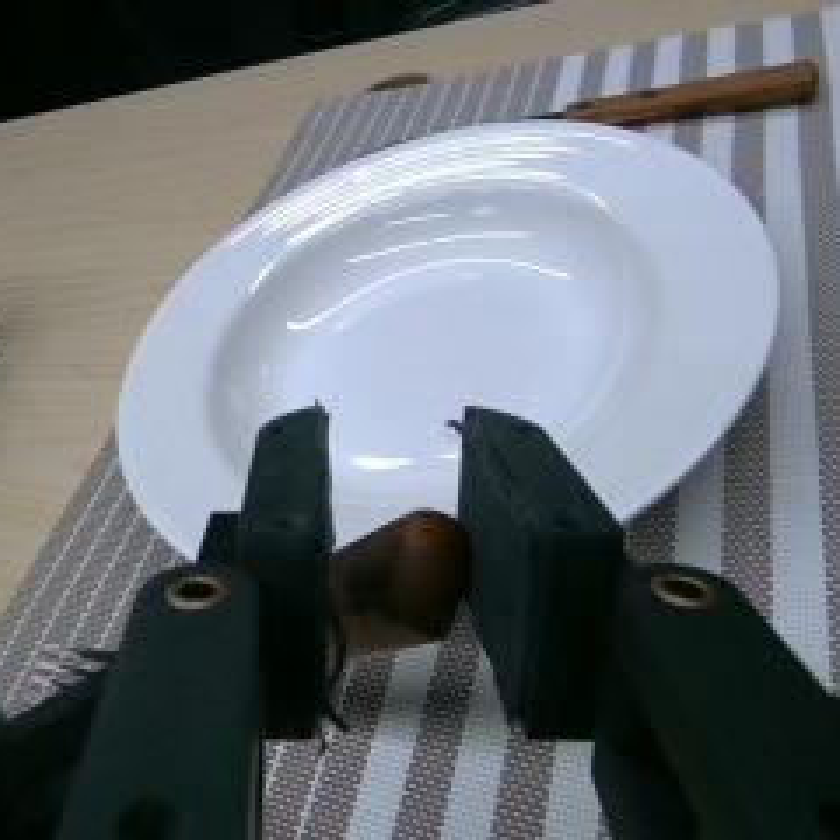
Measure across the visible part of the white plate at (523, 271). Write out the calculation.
Physical size ≈ 21.1 cm
Edges: (133, 359), (778, 303)
Apparent size = √((778 - 133)² + (359 - 303)²) = 647 px
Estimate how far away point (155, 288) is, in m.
0.39
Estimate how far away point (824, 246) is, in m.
0.25
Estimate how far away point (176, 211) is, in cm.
43.9
